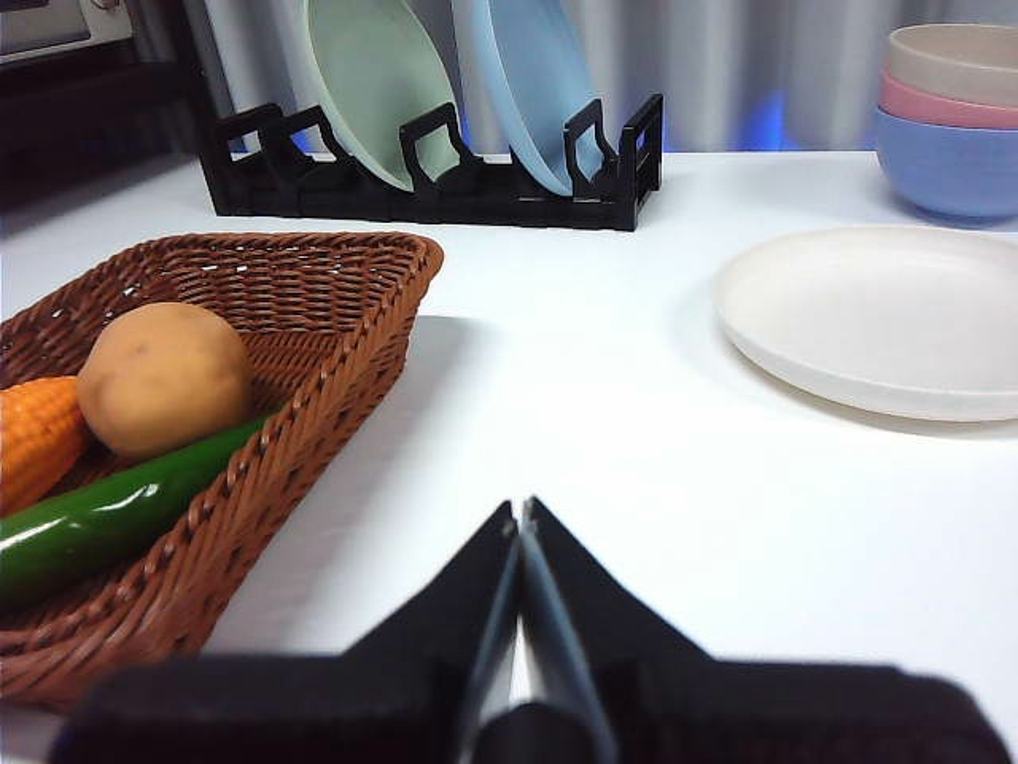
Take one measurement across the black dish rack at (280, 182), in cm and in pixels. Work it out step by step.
True span ≈ 41.5 cm
Opposite edges: (204, 173), (661, 161)
Span in the image = sqrt((661 - 204)^2 + (173 - 161)^2) = 457 px
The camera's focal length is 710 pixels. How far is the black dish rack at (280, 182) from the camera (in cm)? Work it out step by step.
Distance from the camera = focal length * true span / span in the image = 710 * 41.5 / 457 = 64.5 cm
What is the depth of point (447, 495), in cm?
30.6
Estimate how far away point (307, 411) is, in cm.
26.8
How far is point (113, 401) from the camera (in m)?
0.28
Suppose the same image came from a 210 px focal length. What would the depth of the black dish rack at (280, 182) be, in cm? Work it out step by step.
Distance from the camera = focal length * true span / span in the image = 210 * 41.5 / 457 = 19.1 cm
